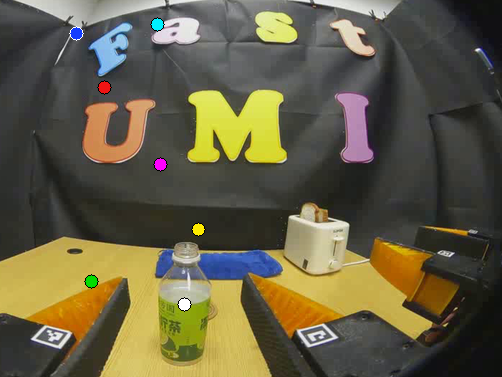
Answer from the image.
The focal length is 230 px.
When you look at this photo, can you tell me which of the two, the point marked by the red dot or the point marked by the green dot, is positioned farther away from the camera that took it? point marked by the red dot
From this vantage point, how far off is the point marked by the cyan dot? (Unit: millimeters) 767
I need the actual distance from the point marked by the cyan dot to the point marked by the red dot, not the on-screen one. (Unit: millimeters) 466
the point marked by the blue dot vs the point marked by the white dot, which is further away point marked by the blue dot
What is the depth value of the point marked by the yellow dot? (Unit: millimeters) 718
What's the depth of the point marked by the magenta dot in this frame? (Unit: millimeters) 710
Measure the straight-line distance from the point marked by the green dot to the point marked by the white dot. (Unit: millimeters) 351
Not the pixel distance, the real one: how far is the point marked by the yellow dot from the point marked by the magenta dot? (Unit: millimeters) 273
